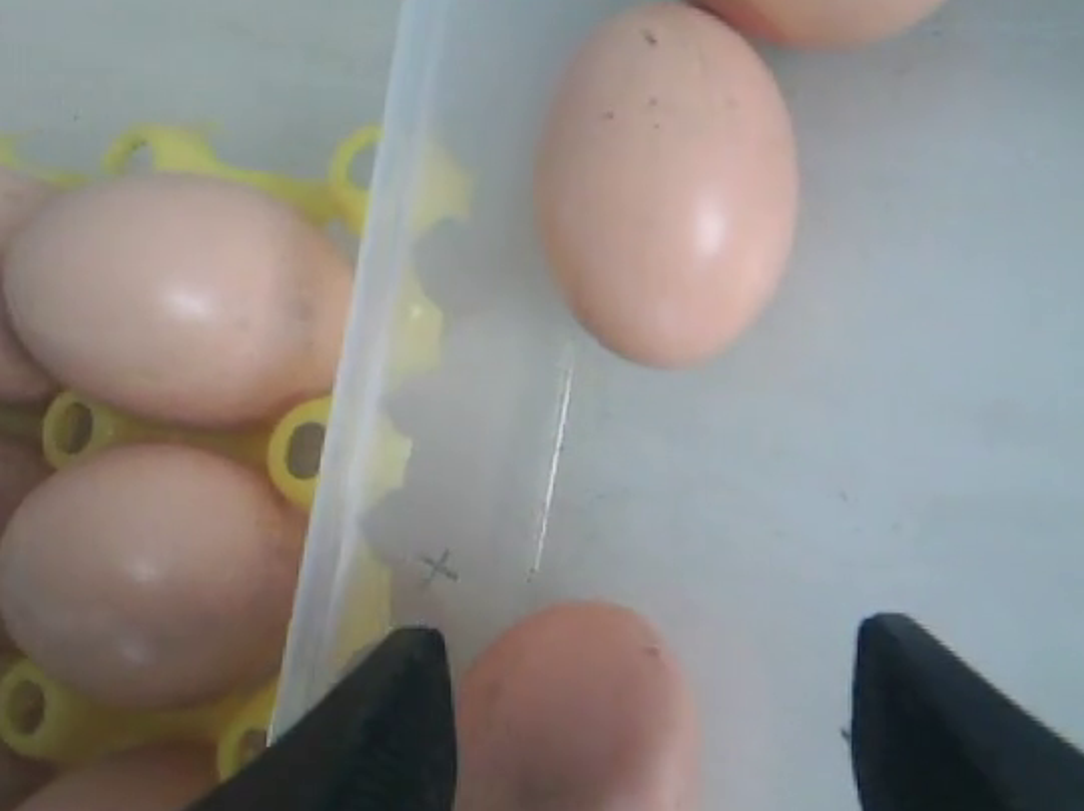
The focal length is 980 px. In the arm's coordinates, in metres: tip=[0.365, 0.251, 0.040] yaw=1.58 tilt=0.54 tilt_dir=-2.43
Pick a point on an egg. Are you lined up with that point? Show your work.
Egg: at (574, 757)
Where the gripper would land: (758, 625)
Offset right in the image ≈ -0.016 m
Offset up in the image ≈ -0.013 m
Image right, in the arm's axes = (cos(yaw), sin(yaw)) = (cos(1.58), sin(1.58)) = (-0.009, 1.000)
Image up, in the arm's axes = (-sin(yaw), cos(yaw)) = (-1.000, -0.009)
Move = offset right × image right + offset up × image up = -0.016 × (-0.009, 1.000) + (-0.013) × (-1.000, -0.009) = (0.013, -0.016) m
Goal = tip + move = (0.365, 0.251) + (0.013, -0.016) = (0.378, 0.235) m
Length of the move = √(0.013² + (-0.016)²) = 0.021 m
Lined up (within 0.02 m)? 0.021 ≥ 0.02, so no
